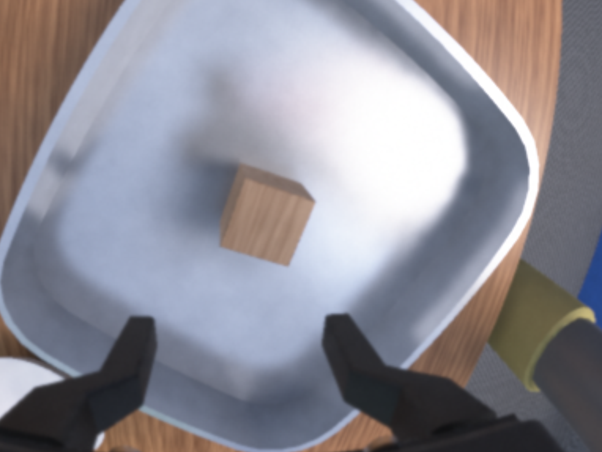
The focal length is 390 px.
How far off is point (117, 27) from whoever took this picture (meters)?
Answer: Roughly 0.12 m.
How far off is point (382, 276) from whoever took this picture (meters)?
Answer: Roughly 0.23 m.
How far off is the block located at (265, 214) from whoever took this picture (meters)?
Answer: Roughly 0.16 m.
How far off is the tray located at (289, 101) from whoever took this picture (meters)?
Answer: Roughly 0.18 m.
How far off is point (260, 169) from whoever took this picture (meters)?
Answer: Roughly 0.19 m.
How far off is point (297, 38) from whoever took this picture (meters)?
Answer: Roughly 0.17 m.
